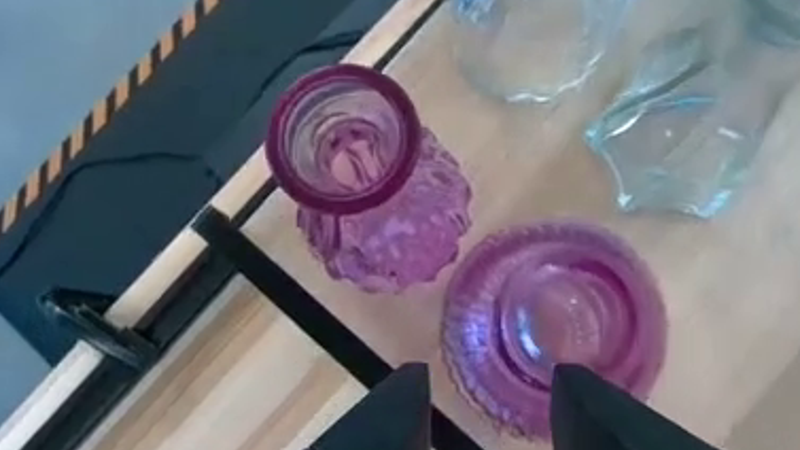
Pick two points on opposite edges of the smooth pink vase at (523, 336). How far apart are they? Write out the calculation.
Real size ≈ 5.4 cm
Opposite edges: (450, 369), (653, 278)
Size in pixels = sqrt((653 - 450)^2 + (369 - 278)^2) = 222 px
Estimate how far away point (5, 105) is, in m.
1.358
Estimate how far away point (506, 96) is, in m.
0.275
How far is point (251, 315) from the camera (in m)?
0.422
